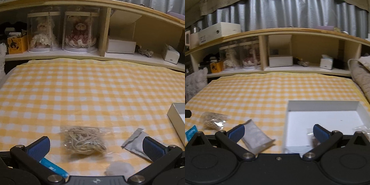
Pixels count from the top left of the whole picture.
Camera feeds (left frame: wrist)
Operator: What's the distance to the yellow checked cloth @ x=96, y=90 from the camera position?
A: 472.3 cm B: 220.4 cm C: 48.0 cm D: 102.8 cm
Robot: C
Operator: What's the distance to pixel x=167, y=8 from the camera position?
A: 44.3 cm B: 79.6 cm C: 24.6 cm D: 13.7 cm
Robot: B
Operator: What's the distance to pixel x=83, y=71 from the camera position?
A: 79.9 cm B: 40.0 cm C: 56.5 cm
Robot: C
Operator: What's the distance to pixel x=34, y=89 from the camera position?
A: 43.2 cm B: 66.5 cm
Robot: A
Operator: What's the distance to pixel x=38, y=130 from the camera position?
A: 31.2 cm B: 13.0 cm C: 20.2 cm D: 48.3 cm
Robot: A
Operator: What's the distance to pixel x=134, y=58 from the camera position?
A: 71.6 cm B: 38.2 cm C: 252.0 cm D: 134.3 cm
Robot: A
